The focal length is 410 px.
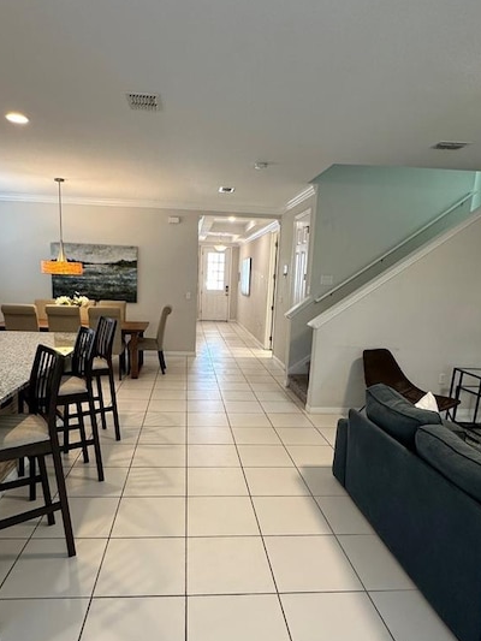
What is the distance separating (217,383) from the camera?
5.60m

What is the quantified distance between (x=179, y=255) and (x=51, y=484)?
4.88m

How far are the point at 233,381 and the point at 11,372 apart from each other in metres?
3.84

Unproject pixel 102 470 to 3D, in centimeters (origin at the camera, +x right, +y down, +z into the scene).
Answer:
(-98, 107, 274)

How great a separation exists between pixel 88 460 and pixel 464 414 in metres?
4.13

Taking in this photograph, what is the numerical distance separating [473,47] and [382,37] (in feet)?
1.53

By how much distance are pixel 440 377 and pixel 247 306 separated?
6183mm

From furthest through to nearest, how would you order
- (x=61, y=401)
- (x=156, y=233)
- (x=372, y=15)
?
(x=156, y=233)
(x=61, y=401)
(x=372, y=15)

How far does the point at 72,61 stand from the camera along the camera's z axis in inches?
93.7

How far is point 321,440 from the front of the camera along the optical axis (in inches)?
145

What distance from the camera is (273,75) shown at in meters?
2.50

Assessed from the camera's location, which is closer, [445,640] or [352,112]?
[445,640]

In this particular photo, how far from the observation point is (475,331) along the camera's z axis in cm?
474

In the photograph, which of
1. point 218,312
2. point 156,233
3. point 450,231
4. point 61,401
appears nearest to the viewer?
point 61,401

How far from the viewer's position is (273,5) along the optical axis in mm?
1884

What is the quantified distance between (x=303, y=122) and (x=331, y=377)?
253cm

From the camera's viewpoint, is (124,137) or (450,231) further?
(450,231)

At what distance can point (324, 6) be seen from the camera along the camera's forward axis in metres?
1.90

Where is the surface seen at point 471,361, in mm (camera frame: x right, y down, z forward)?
(2595, 499, 4759)

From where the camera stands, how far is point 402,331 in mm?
4619

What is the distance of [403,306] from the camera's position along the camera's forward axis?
15.0 feet

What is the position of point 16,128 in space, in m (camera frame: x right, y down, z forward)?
(-1.91, -1.60, 3.50)

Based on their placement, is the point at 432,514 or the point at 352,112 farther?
the point at 352,112
